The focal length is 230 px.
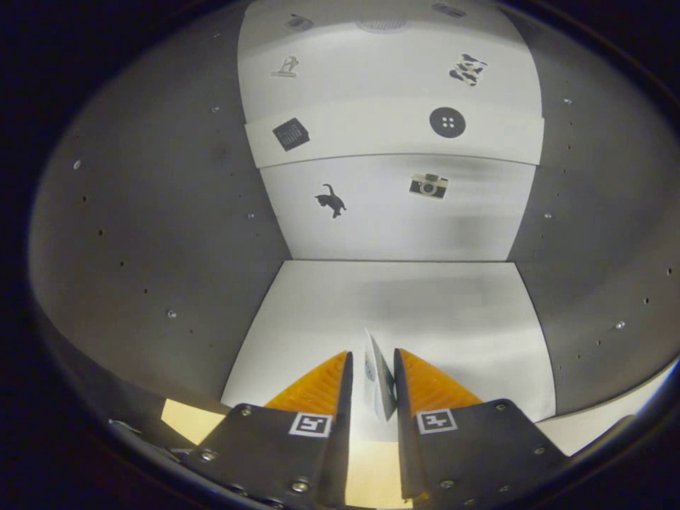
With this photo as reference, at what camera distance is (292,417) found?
6.8cm

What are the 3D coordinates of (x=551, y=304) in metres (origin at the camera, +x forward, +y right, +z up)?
(0.160, 0.215, -0.057)

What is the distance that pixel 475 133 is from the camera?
0.174m

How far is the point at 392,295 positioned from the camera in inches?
9.86

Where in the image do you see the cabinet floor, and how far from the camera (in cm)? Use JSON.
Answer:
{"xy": [425, 312], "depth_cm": 22.4}

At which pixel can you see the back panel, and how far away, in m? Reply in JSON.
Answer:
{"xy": [404, 219], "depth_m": 0.267}

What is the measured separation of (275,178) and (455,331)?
0.282 m

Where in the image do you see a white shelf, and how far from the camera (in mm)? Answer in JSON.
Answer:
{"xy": [368, 134], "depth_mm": 206}

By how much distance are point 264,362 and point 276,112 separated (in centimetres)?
30.6

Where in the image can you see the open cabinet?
[149, 234]

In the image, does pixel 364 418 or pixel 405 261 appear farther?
pixel 405 261

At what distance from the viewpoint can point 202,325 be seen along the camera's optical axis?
17.9 centimetres

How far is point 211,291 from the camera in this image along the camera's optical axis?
0.646 ft

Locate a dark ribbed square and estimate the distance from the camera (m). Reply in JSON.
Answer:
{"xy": [290, 133], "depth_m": 0.220}

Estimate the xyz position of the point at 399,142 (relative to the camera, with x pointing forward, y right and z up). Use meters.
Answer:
(0.204, 0.055, 0.132)

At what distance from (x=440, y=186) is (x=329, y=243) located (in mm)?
166

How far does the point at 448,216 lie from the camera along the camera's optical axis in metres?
0.249

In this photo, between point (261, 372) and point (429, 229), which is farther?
point (429, 229)

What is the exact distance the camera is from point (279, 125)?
21.5 cm

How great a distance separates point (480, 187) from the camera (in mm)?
213

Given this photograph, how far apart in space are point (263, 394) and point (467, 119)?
0.370m

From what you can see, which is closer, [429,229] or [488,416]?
[488,416]

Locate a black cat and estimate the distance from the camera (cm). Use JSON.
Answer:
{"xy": [331, 200], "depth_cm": 26.9}
